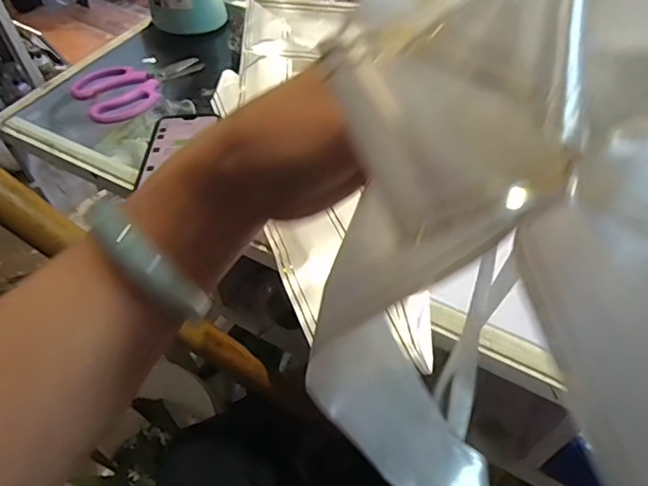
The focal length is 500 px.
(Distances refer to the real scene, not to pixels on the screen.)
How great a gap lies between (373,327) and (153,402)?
0.775 metres

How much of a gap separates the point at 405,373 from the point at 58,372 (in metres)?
0.211

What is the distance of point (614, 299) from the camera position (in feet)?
0.624

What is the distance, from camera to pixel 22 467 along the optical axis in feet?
0.661

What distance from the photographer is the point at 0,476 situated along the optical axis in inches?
7.74

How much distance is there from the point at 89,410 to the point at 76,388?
0.043ft

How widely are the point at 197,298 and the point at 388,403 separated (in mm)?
158

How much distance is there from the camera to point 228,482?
52.8cm

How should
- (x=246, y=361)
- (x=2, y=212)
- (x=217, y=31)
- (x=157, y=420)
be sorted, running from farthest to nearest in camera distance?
(x=157, y=420), (x=217, y=31), (x=246, y=361), (x=2, y=212)

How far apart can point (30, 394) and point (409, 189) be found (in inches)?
6.65

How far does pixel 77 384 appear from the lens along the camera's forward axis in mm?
207

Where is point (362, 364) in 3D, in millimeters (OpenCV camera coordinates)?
(24, 75, 304)

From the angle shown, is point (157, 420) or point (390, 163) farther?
point (157, 420)

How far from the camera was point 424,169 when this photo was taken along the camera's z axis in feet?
0.533

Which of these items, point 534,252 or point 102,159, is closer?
point 534,252

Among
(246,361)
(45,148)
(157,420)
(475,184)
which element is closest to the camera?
(475,184)

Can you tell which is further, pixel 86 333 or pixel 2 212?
pixel 2 212

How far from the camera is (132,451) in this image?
974 millimetres

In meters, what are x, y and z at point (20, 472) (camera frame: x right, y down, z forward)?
(-0.123, 0.093, 0.201)

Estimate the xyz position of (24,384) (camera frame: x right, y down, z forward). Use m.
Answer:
(-0.119, 0.056, 0.196)

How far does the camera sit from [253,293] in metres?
0.612

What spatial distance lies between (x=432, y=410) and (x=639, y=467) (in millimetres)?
151

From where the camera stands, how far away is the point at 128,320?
0.679ft
